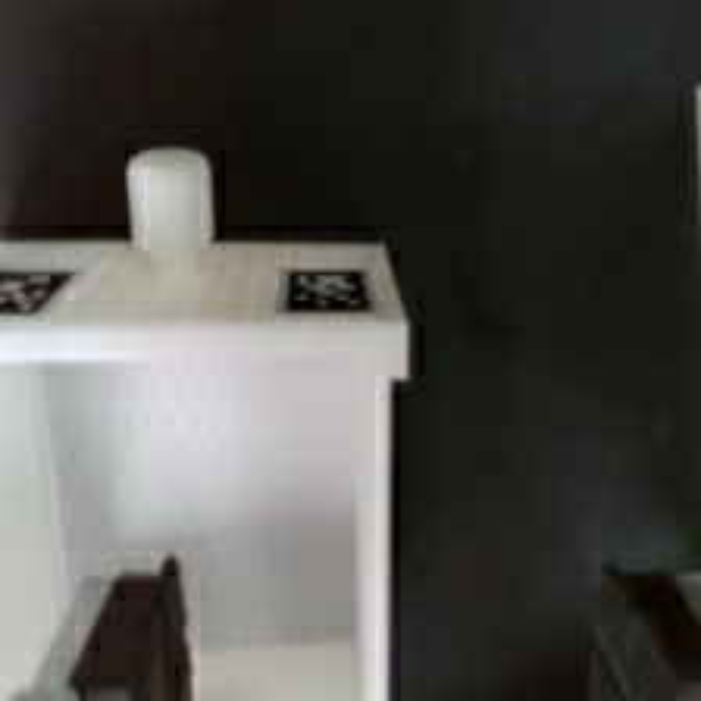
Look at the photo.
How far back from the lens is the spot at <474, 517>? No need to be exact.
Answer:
Somewhere near 17 centimeters.
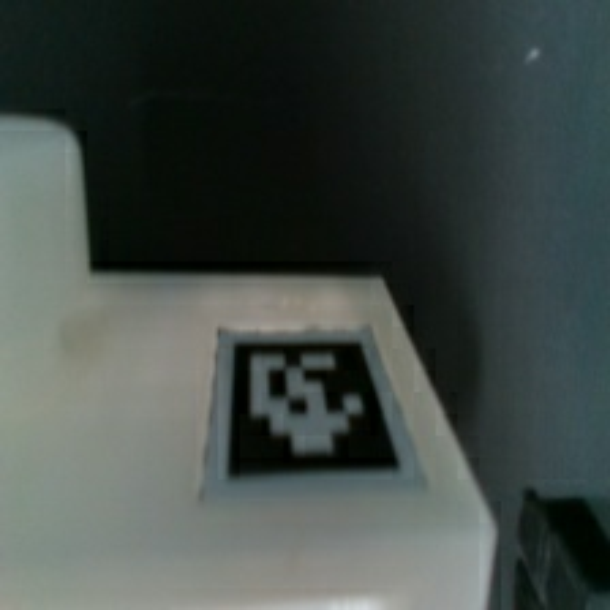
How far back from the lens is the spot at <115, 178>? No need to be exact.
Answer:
Somewhere near 8 centimeters.
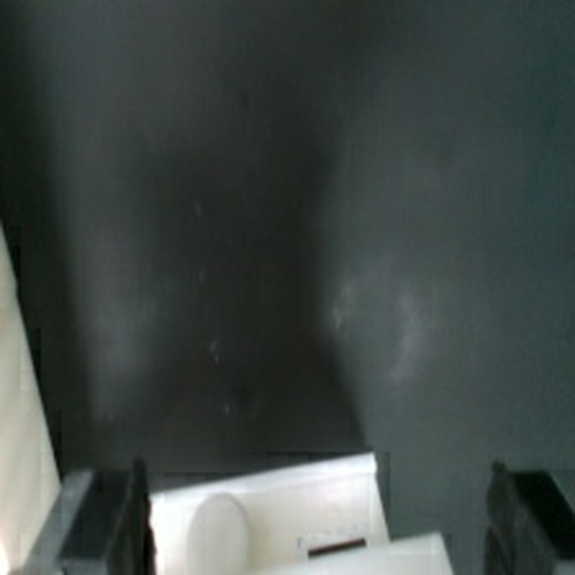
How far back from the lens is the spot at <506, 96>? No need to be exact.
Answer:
Somewhere near 12 centimeters.
